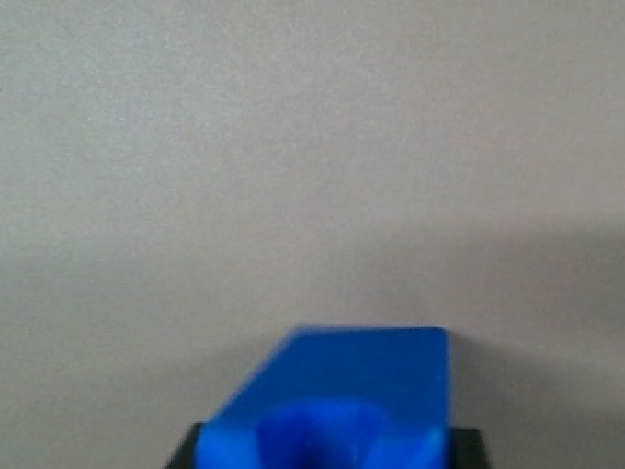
How far back from point (464, 243) is point (2, 363) along the optical axis, in mm?
35

How far back from point (581, 177) is point (181, 306) along the optical axis, in mm?
29

How far back from point (434, 416) is point (521, 63) along the optical axis, in mm?
55

What depth would a depth sensor at the camera report for point (103, 30), in mm?
217

Quick check: how far is point (2, 363) from point (521, 63), in mm?
183

